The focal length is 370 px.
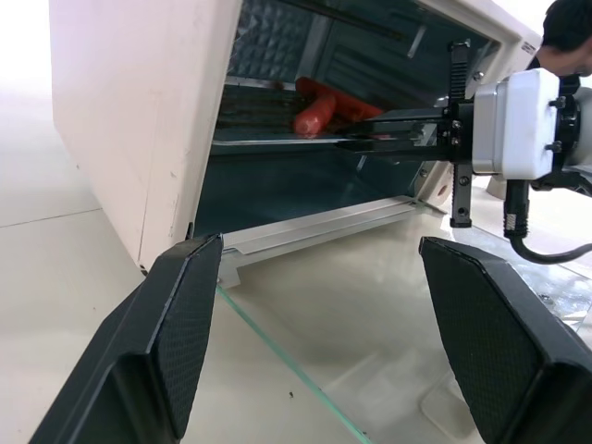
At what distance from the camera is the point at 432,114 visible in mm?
243

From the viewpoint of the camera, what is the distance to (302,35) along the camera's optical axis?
0.412m

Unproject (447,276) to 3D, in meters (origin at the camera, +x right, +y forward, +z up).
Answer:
(0.037, 0.088, -0.013)

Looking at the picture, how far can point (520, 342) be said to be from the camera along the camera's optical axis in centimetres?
6.2

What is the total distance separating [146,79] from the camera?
15.8cm

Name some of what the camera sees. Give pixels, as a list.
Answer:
- sausage tray (305, 141)

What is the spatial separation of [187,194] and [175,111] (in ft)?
0.113

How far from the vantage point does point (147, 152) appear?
172 mm

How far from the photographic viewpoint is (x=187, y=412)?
0.238 ft

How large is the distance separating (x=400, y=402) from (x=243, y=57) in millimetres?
364

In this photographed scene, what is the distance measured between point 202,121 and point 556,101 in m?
0.169

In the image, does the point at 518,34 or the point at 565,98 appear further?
the point at 518,34

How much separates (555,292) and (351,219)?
202 mm

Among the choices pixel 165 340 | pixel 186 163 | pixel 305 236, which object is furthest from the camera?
pixel 305 236

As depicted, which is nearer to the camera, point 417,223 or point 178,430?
point 178,430

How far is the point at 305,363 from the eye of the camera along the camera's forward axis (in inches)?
7.68

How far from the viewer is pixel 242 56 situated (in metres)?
0.397

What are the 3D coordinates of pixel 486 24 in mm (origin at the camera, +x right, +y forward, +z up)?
(131, 248, 137)
